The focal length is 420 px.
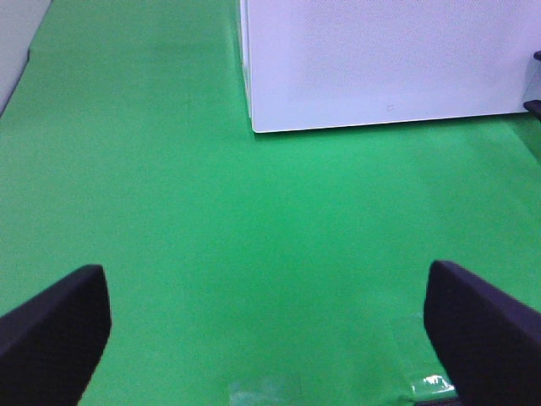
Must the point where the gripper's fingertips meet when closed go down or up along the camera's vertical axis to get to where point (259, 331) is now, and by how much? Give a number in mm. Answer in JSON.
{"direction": "down", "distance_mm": 101}

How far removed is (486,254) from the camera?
0.432 meters

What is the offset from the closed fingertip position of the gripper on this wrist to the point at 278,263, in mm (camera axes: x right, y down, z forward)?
(10, 49, 307)

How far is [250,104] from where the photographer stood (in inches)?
20.63

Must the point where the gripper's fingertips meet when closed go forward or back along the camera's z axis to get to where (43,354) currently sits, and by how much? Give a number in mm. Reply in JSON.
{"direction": "back", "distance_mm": 33}

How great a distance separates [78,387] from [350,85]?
0.452m

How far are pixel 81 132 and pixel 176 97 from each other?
0.455ft

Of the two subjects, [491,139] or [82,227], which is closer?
[82,227]

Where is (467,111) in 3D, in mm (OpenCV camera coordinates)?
(263, -97, 556)

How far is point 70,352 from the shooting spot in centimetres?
9.9

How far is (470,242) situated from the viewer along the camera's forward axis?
17.41 inches

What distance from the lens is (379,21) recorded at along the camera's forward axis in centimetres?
44.4

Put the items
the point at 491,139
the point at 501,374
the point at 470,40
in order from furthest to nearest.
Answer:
the point at 491,139 → the point at 470,40 → the point at 501,374

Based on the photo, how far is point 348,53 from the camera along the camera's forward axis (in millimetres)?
466

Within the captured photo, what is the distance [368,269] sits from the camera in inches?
16.60

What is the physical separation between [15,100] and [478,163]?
0.642 m

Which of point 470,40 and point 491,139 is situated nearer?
point 470,40

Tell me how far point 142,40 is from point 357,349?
607 millimetres

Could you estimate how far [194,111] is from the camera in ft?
1.949

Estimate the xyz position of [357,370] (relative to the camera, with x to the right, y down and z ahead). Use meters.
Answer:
(0.075, 0.158, 0.356)

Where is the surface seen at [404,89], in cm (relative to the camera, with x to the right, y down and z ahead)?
(16.6, -11.7, 51.4)

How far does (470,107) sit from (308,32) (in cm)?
25.6

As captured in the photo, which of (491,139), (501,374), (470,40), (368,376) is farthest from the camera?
(491,139)

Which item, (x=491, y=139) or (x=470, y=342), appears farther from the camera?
(x=491, y=139)

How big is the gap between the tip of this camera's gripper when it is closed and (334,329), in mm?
285

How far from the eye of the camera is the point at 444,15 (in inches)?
17.74

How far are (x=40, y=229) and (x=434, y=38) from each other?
1.583 feet
